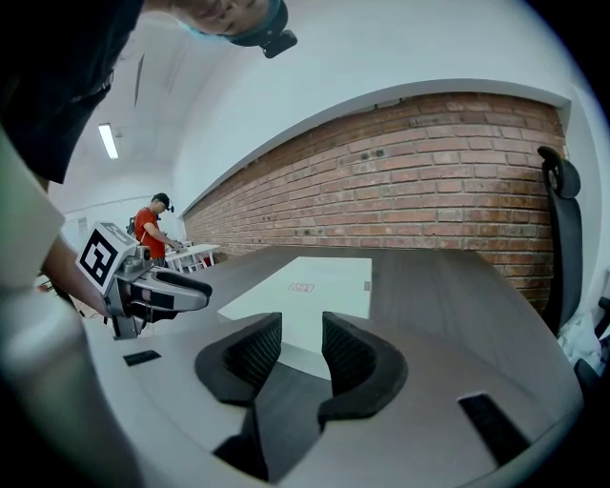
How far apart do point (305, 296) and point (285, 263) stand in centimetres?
40.2

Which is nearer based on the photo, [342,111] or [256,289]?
[256,289]

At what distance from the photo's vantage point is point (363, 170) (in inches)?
24.39

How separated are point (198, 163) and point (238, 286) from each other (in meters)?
1.923

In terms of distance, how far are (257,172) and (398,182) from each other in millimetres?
981

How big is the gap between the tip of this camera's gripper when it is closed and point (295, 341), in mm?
85

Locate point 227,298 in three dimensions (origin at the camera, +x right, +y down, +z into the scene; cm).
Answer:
(-22.8, 17.3, 38.0)

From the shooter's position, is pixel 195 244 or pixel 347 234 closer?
pixel 347 234

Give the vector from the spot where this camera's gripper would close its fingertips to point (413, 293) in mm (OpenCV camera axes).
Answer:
(268, 73, 179)

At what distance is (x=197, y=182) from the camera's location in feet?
5.202

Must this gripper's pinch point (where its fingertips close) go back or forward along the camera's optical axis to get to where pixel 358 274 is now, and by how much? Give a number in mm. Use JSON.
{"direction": "forward", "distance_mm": 205}

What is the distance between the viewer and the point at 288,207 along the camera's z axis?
0.945 meters

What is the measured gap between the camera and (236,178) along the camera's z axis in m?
1.244

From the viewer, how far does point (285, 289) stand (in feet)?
0.941

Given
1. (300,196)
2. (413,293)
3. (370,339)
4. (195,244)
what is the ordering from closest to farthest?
(370,339), (413,293), (300,196), (195,244)

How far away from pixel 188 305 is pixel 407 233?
29.50 inches

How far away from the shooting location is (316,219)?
2.744 ft

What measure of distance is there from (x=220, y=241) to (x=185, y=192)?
4.507ft

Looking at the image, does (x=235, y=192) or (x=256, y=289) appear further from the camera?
(x=235, y=192)

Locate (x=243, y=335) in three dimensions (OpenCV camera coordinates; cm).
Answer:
(-3.3, 5.2, 6.7)

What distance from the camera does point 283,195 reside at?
94.8 cm

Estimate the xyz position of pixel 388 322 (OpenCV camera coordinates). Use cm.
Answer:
(15.5, 15.2, 22.2)

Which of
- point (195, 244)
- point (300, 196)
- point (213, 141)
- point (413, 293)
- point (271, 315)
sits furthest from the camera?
point (195, 244)

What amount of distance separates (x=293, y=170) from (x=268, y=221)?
0.438 metres

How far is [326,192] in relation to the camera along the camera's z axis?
0.761 meters

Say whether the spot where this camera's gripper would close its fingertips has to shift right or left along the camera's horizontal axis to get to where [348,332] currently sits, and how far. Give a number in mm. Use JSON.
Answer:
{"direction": "right", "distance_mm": 33}

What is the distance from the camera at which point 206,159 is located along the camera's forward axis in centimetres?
131.4
